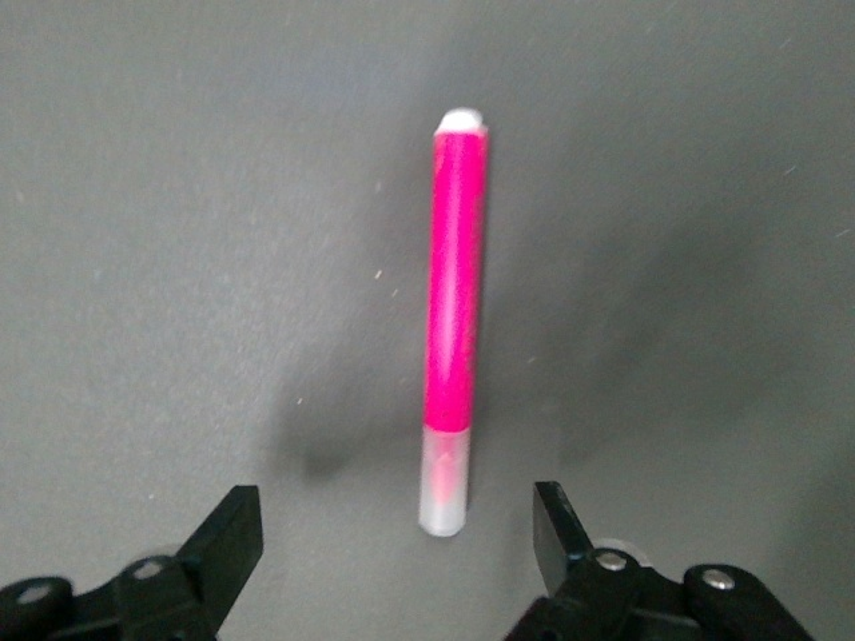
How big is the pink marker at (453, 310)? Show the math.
Physical span ~ 13.6 cm
Opposite edges: (444, 536), (462, 110)
Apparent span = sqrt((462 - 444)**2 + (536 - 110)**2) = 426 px
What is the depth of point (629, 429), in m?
0.175
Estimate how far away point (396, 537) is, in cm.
17.8
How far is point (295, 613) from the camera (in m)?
0.180
